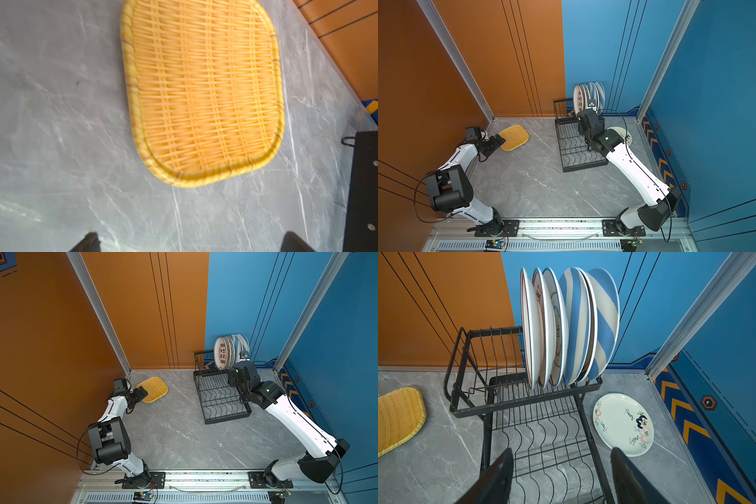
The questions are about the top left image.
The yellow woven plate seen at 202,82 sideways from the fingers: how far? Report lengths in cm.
Right by 1.4 cm.

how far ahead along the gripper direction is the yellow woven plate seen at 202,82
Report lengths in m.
About 0.160 m.

